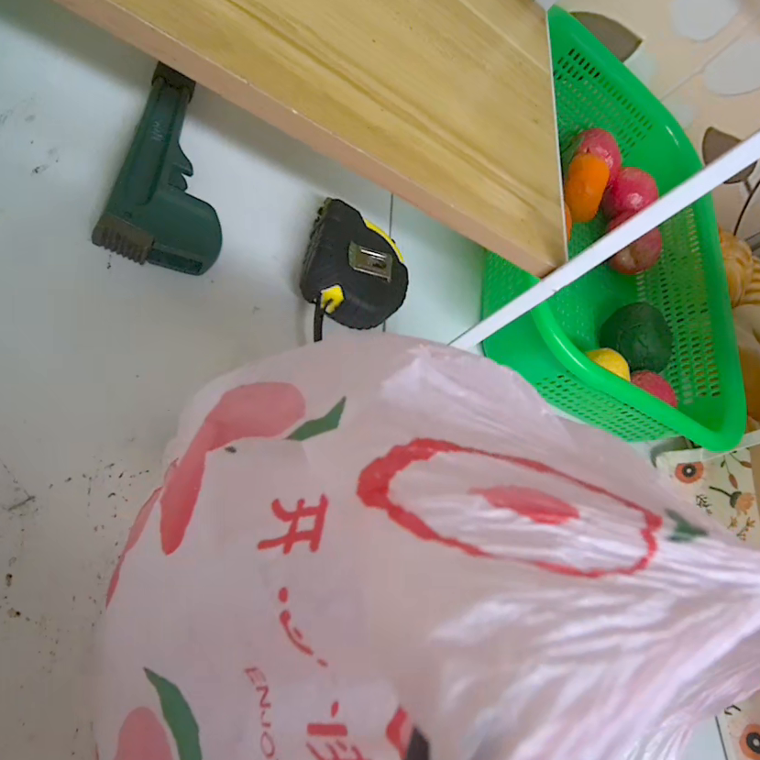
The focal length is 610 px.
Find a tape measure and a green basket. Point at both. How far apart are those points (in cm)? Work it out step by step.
Tape measure: at (351, 273), depth ≈ 39.7 cm
Green basket: at (546, 342), depth ≈ 41.0 cm
Gap in the image plane ≈ 13.4 cm
Depth gap = 41.0 - 39.7 = 1.3 cm
Distance = sqrt(gap in the image plane^2 + depth gap^2) = sqrt(13.4^2 + 1.3^2) = 13.5 cm
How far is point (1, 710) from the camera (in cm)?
24.7
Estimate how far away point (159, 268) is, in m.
0.350
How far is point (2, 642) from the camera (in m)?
0.255
